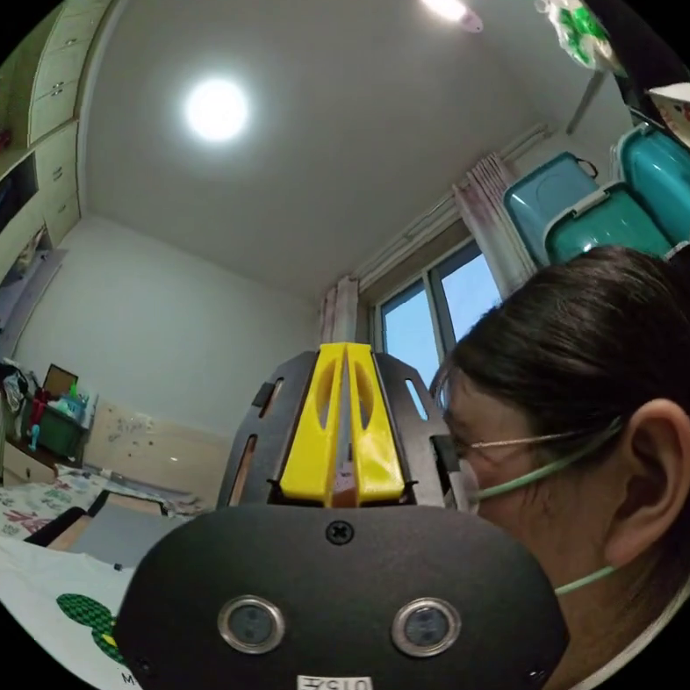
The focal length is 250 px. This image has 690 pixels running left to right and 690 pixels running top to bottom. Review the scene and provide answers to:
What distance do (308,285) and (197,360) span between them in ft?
7.817

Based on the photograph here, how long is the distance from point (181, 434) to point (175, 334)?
1.392m

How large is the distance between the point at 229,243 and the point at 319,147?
6.732 feet

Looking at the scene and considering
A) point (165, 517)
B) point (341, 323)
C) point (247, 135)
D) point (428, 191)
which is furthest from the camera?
point (341, 323)

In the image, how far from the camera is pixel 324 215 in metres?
3.257

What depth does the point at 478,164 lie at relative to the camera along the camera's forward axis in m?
2.348

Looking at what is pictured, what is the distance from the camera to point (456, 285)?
9.752ft

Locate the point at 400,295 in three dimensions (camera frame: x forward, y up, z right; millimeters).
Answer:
(3893, 798, 900)

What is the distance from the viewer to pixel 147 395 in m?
2.555

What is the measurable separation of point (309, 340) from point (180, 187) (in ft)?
10.870

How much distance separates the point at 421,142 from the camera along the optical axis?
90.57 inches

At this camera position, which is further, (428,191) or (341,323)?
(341,323)

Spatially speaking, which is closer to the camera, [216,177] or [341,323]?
[216,177]

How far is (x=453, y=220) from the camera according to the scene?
286.8 cm

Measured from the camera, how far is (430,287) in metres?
3.281

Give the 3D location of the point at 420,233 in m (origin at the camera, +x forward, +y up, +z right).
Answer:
(3.267, 1.595, 1.082)

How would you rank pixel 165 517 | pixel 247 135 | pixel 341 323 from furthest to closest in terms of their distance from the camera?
pixel 341 323
pixel 247 135
pixel 165 517

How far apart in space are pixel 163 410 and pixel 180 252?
100.40 inches

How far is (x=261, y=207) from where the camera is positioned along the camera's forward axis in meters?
3.037

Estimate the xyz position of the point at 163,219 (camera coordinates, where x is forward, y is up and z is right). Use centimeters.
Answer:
(288.5, 190.7, -277.7)

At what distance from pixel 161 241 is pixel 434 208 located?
4.325 m

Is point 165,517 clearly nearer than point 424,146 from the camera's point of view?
Yes

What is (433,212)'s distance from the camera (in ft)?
10.132
